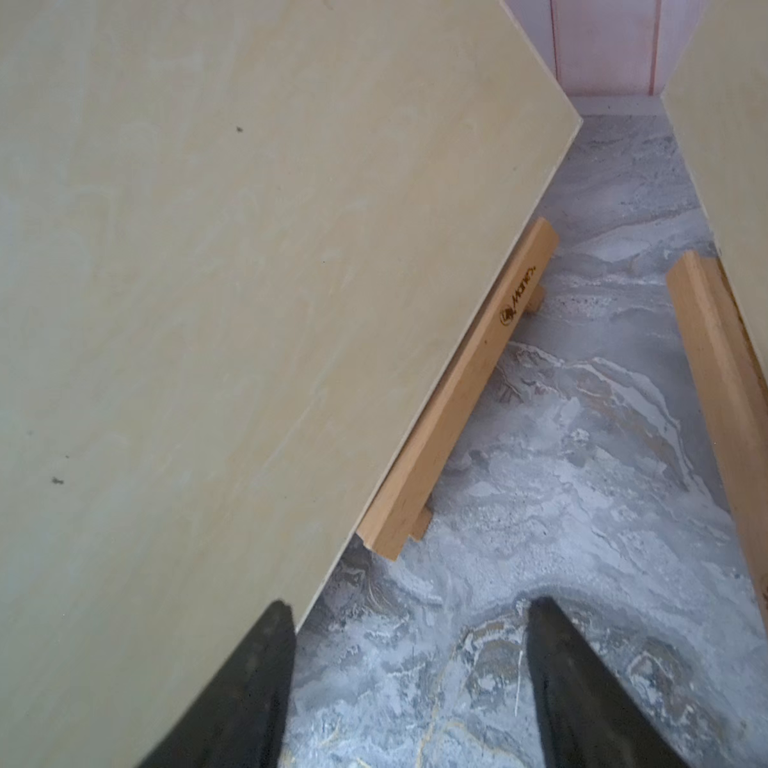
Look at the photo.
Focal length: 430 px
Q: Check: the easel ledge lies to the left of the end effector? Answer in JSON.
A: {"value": false}
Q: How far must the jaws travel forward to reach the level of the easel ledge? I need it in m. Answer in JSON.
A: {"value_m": 0.142}
